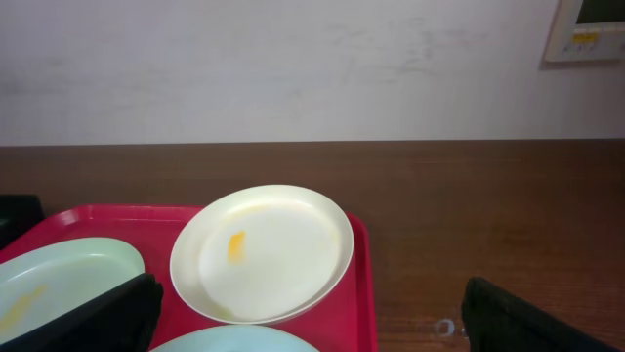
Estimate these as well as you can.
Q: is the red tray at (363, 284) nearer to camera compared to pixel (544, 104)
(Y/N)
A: Y
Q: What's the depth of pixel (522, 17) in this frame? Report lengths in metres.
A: around 0.500 metres
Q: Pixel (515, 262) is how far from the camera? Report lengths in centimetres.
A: around 32.6 centimetres
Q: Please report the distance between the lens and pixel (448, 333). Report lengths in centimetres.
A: around 26.3 centimetres
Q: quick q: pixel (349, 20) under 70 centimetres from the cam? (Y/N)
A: Y
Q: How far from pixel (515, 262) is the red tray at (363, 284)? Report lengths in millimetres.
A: around 168 millimetres
